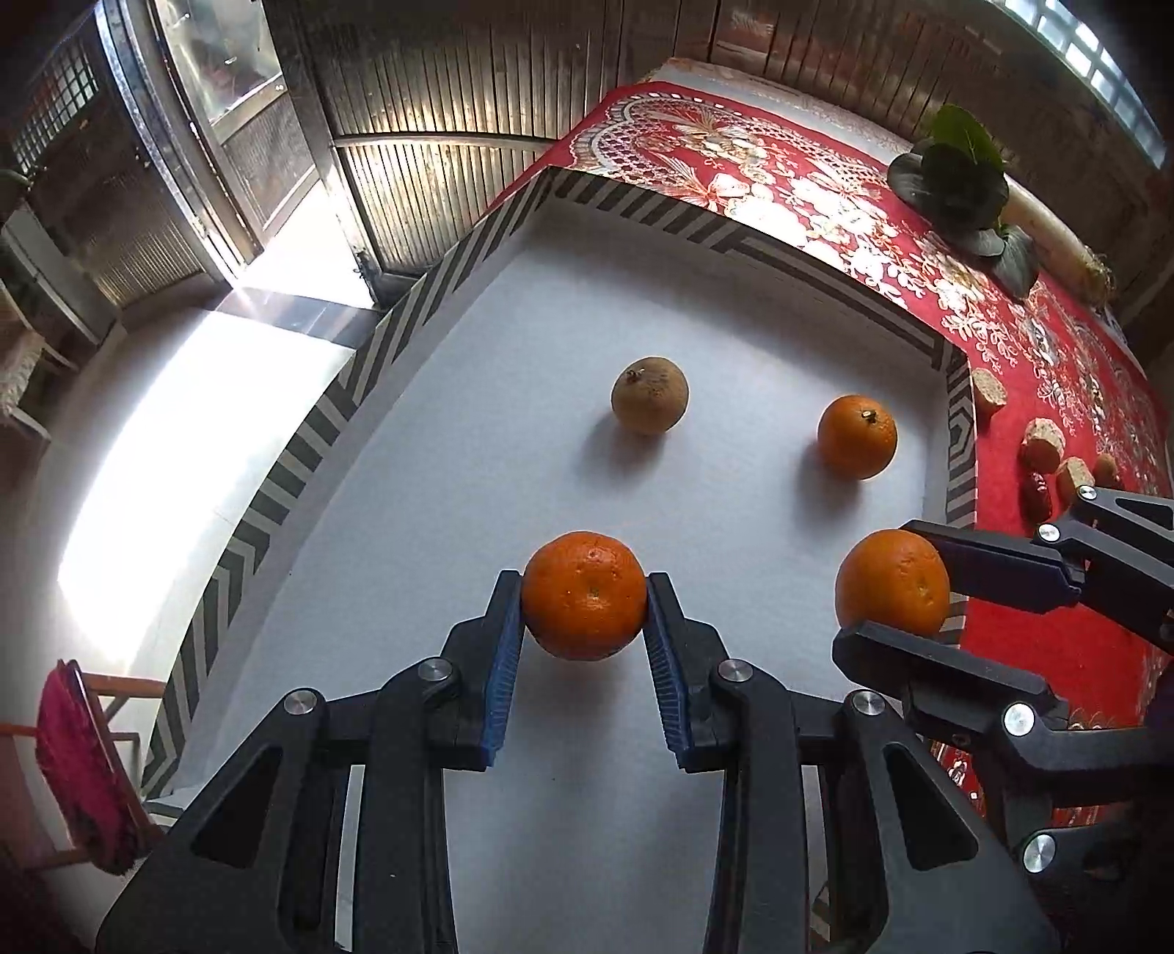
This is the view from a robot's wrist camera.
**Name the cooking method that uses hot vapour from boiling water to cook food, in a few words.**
Steaming.

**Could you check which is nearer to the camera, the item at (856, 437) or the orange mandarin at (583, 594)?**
The nearer one is the orange mandarin.

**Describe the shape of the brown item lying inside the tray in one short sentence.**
It is round, like a small ball.

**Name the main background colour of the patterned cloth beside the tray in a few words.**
Bright red.

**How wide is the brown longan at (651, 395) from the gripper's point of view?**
About 1.1 in across.

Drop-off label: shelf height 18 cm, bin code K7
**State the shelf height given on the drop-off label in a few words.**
18 cm.

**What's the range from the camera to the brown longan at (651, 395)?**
Somewhere near 5.7 in.

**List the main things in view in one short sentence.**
There are orange citrus fruits, a round brown item, black grippers, a white tray with a striped rim, a patterned cloth, green leaves and a chair.

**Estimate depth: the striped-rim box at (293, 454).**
Depth: 4.9 in.

